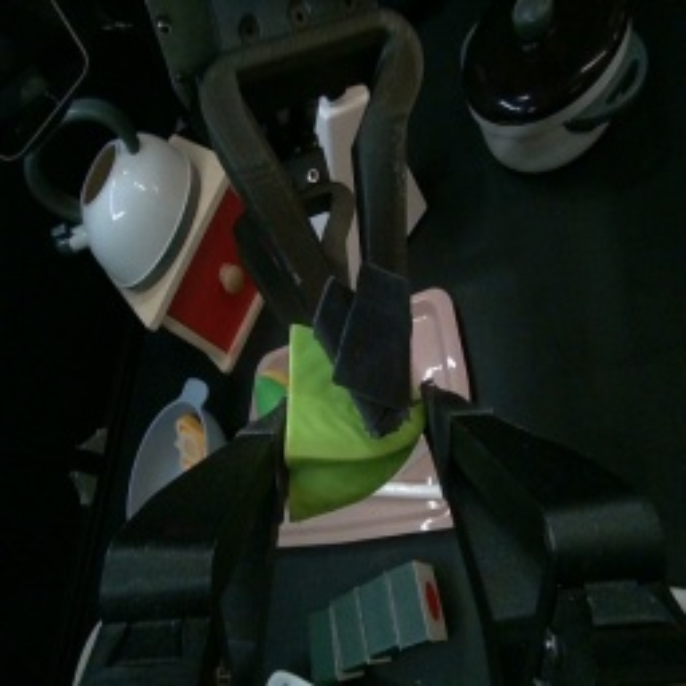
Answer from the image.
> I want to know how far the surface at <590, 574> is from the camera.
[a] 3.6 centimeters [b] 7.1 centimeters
b
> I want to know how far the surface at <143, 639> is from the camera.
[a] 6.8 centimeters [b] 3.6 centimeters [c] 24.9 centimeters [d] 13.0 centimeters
a
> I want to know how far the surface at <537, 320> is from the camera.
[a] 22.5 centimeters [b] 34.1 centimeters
b
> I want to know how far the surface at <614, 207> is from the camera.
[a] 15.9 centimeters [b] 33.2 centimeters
b
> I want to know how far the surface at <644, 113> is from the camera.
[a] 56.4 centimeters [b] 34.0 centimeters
b
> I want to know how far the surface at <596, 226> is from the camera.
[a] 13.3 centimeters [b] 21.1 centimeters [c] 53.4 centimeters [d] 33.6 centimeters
d
